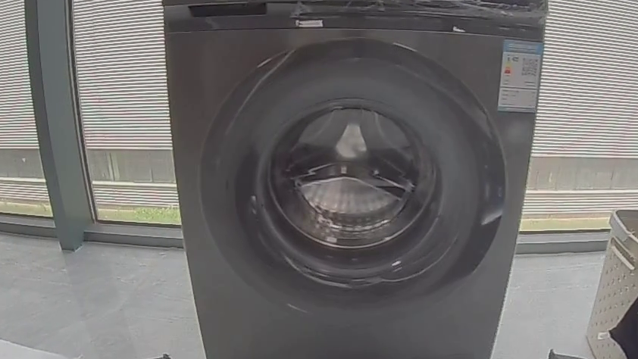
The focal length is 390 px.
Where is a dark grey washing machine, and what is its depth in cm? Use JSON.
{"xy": [354, 98], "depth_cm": 58.6}
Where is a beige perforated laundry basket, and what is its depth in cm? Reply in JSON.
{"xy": [636, 263], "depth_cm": 68.6}
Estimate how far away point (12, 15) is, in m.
1.159
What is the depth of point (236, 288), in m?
0.687
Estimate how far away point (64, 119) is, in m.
1.209
